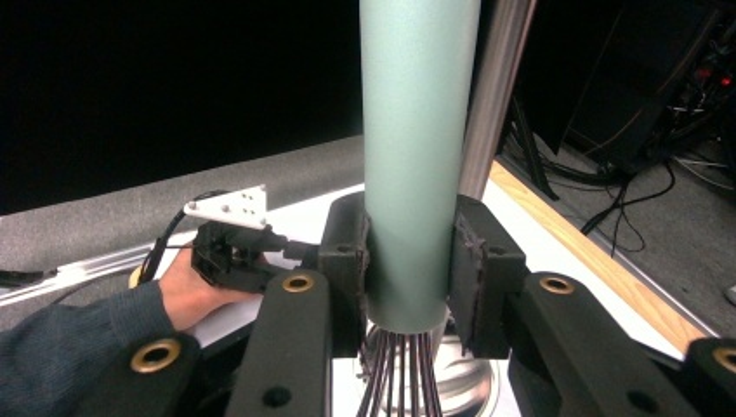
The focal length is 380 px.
Which is nearer to us in this shot, point (73, 125) or point (554, 77)? Answer in a sentence. Point (73, 125) is closest.
What is the Euclidean distance between point (636, 77) and point (441, 91)? No need to be exact. Tell me briefly. Approximately 65 in.
Point (587, 186) or point (82, 339), farther from camera? Tell me briefly. Point (587, 186), by depth.
